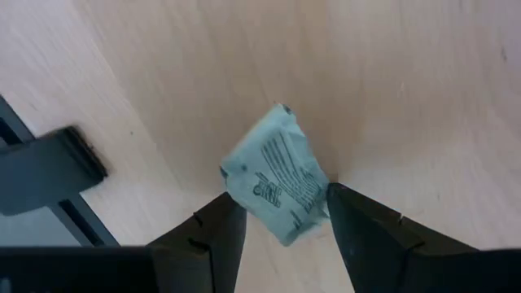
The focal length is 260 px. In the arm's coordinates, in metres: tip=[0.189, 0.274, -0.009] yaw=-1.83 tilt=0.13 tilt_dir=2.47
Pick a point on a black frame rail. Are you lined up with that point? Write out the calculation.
Black frame rail: at (49, 166)
Going straight down, the gripper lands at: (287, 193)
Offset right in the image ≈ -0.091 m
Offset up in the image ≈ 0.015 m
Image right, in the arm's axes = (cos(yaw), sin(yaw)) = (cos(-1.83), sin(-1.83)) = (-0.256, -0.967)
Image up, in the arm's axes = (-sin(yaw), cos(yaw)) = (0.967, -0.256)
Move = offset right · image right + offset up · image up = -0.091 · (-0.256, -0.967) + 0.015 · (0.967, -0.256) = (0.038, 0.084) m
New position = tip + move = (0.189, 0.274) + (0.038, 0.084) = (0.227, 0.358) m
Distance to move = √(0.038² + 0.084²) = 0.092 m
Lined up (within 0.02 m)? 0.092 ≥ 0.02, so no
